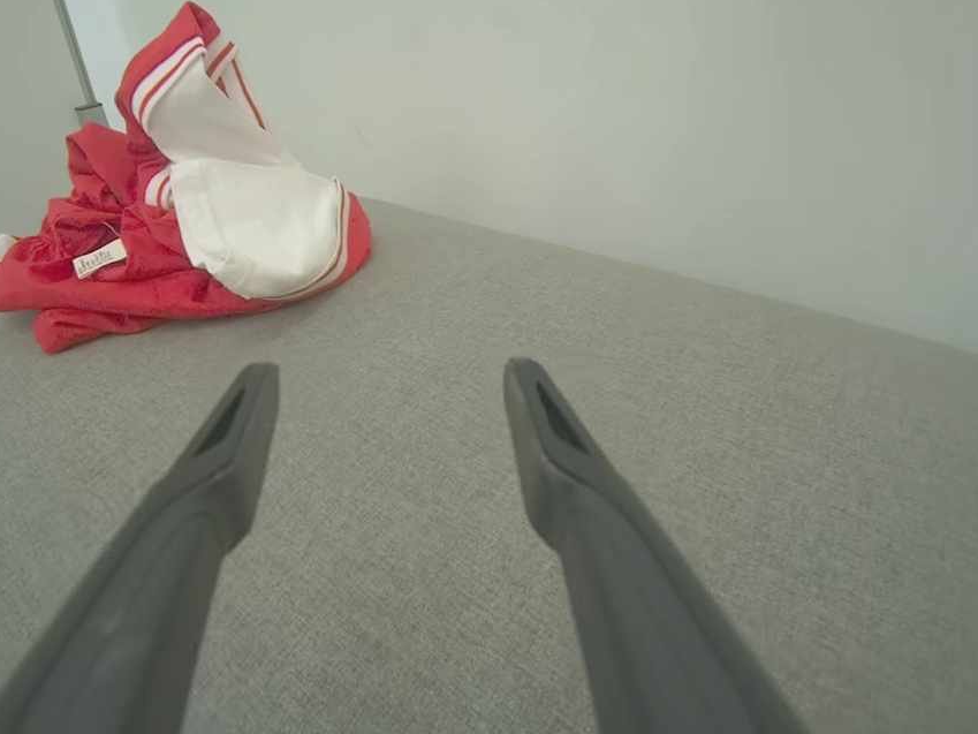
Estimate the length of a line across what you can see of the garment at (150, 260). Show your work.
Physical size: about 18.6 cm
Edges: (66, 347), (272, 136)
Apparent size = sqrt((272 - 66)^2 + (347 - 136)^2) = 295 px
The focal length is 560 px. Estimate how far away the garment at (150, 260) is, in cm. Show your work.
Distance from the camera = focal length * physical size / apparent size = 560 * 18.6 / 295 = 35.3 cm
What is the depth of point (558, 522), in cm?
8.3
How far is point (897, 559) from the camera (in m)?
0.185
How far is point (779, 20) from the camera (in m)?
0.410
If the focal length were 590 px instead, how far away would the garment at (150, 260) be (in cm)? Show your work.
Distance from the camera = focal length * physical size / apparent size = 590 * 18.6 / 295 = 37.2 cm
